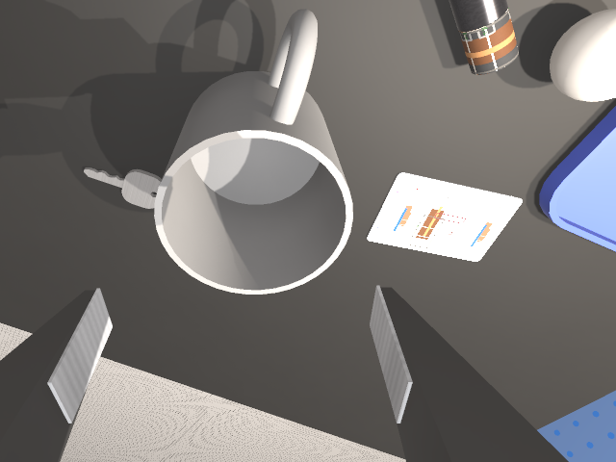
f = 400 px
(1) which way to nudge the arm for the key, left or right
Reply in plain English.
Solution: I'd say left.
(2) left or right for the card
Reply in plain English.
Solution: right
(3) the mug less than 20 cm from the end effector fingertips
(Y/N)
Solution: Y
(4) Can you tell me the distance from the gripper's fingers to the ball? Reply in plain English.
Solution: It's 19.1 cm.
(5) How far should you strafe to line up with the spot at 43,168? Reply in plain English.
Solution: Close to 12.8 cm to the left.
(6) Tell me the along-axis distance from the gripper's tips to the key. Reply in plain English.
Solution: 13.6 cm along the approach axis.
(7) How far must you still advance to be level with the card? Reply in plain English.
Solution: Still 14.3 cm.
(8) Determine if the end effector, advanced 10 cm along its pointing direction, would still be short of the spot at 43,168. (Y/N)
Solution: Y
